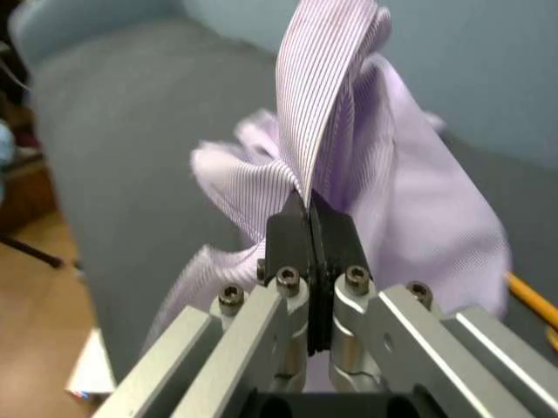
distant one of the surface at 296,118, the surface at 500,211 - The surface at 500,211.
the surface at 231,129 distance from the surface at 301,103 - 43.5 centimetres.
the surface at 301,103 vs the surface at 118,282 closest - The surface at 301,103.
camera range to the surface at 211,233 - 36.7 centimetres.
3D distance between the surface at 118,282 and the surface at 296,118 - 29.5 centimetres.
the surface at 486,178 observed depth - 41.0 centimetres.
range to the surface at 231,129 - 55.4 centimetres.
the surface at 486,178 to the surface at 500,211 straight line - 6.2 centimetres.
